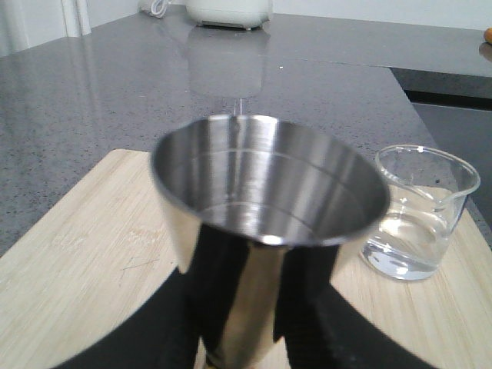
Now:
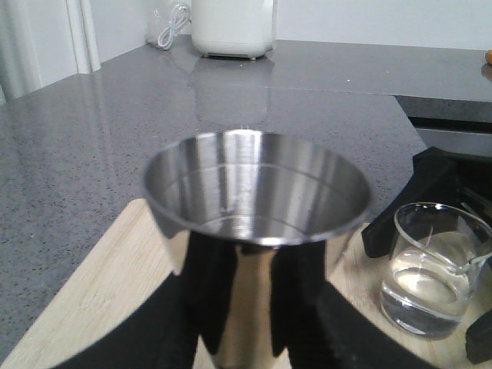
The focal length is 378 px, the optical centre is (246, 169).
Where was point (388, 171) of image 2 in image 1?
[378, 136]
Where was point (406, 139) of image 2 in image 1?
[398, 107]
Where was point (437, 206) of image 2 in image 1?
[420, 149]
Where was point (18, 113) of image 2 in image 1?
[3, 70]
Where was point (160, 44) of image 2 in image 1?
[153, 12]
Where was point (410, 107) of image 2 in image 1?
[404, 79]
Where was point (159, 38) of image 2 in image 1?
[152, 5]
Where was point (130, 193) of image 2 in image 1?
[112, 146]
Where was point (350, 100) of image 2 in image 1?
[344, 70]
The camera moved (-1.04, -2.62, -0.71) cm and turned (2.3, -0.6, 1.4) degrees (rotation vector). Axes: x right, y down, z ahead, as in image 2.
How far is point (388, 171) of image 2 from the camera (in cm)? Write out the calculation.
Match in image 1: (378, 136)
Lens distortion: small
Corrected for the turn = (378, 136) rotated by (-2.3, 0.6, -1.4) degrees = (381, 148)
Parallax in y = 148 - 171 = -23 px
Pixels from centre = 148 - 169 = -21 px
Depth = (focal length · move down - pixels from centre · move ahead) / parallax = (378 · (-2.62) - (-21) · (-0.71)) / (-23) = (-990.36 - 14.91) / (-23) = -1005.27 / (-23) = 43.7 cm
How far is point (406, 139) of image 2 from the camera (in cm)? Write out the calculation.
Match in image 1: (398, 107)
Lens distortion: small
Corrected for the turn = (398, 107) rotated by (-2.3, 0.6, -1.4) degrees = (400, 119)
Parallax in y = 119 - 139 = -20 px
Pixels from centre = 119 - 169 = -50 px
Depth = (focal length · move down - pixels from centre · move ahead) / parallax = (378 · (-2.62) - (-50) · (-0.71)) / (-20) = (-990.36 - 35.5) / (-20) = -1025.86 / (-20) = 51.3 cm
